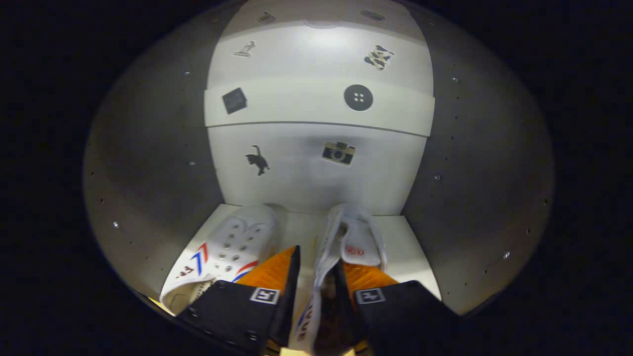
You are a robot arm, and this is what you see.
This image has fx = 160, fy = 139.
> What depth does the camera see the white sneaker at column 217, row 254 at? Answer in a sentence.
In this image, the depth of the white sneaker at column 217, row 254 is roughly 129 mm.
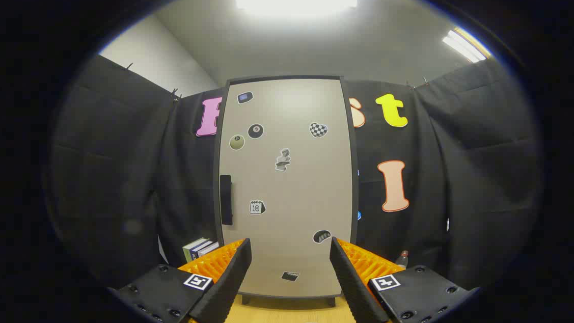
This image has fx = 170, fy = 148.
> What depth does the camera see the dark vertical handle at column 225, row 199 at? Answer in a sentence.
In this image, the depth of the dark vertical handle at column 225, row 199 is roughly 399 mm.
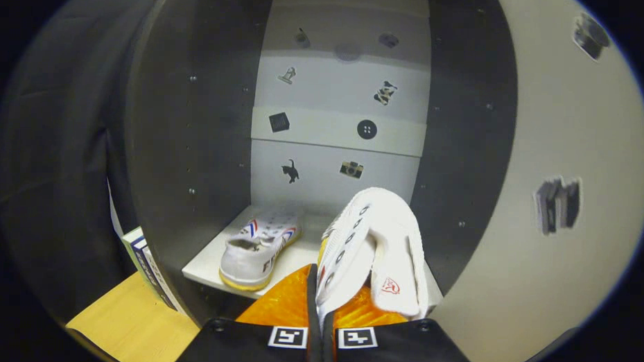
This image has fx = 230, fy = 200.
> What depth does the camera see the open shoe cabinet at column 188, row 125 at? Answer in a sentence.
In this image, the depth of the open shoe cabinet at column 188, row 125 is roughly 232 mm.
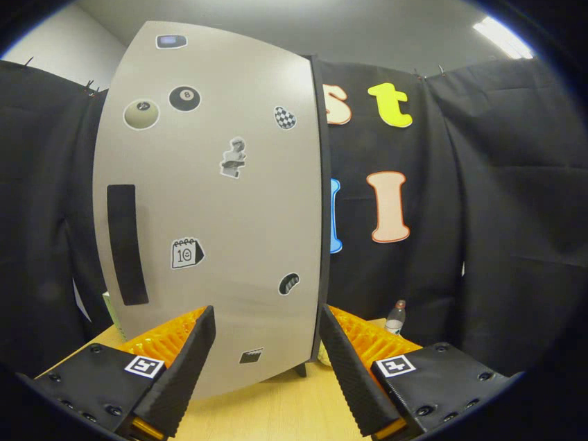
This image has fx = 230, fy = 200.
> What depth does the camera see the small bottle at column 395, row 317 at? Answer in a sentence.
In this image, the depth of the small bottle at column 395, row 317 is roughly 555 mm.
